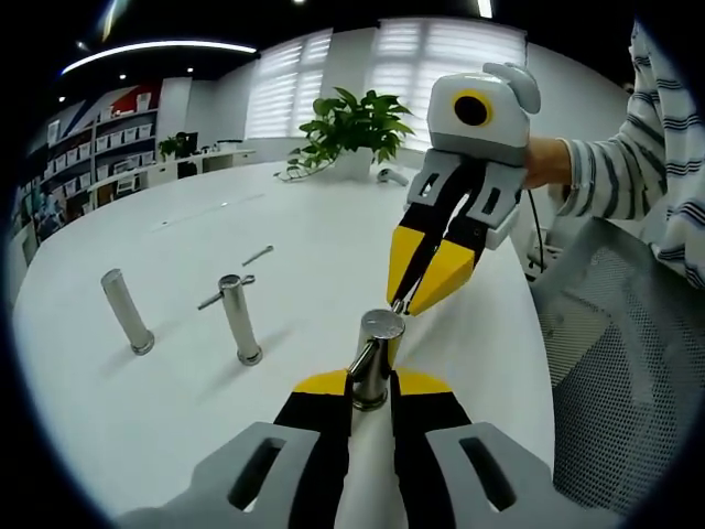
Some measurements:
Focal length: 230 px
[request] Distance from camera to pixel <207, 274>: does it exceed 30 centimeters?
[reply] No
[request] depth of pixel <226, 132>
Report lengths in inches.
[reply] About 135.0 inches
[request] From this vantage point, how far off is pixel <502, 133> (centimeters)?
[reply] About 11.7 centimeters
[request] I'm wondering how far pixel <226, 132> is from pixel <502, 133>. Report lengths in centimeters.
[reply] About 513.0 centimeters
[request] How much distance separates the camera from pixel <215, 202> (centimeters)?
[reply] About 42.6 centimeters
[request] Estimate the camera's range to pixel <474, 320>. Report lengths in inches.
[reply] About 8.4 inches
